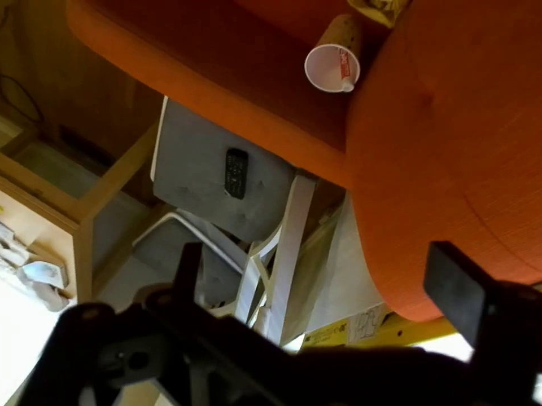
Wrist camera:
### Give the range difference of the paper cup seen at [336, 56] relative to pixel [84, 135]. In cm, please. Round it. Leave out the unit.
-154

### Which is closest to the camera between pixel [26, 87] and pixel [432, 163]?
pixel [432, 163]

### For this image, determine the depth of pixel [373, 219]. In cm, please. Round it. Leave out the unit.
58

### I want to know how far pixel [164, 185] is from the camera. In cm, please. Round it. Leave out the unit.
127

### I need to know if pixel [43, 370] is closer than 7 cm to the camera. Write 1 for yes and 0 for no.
0

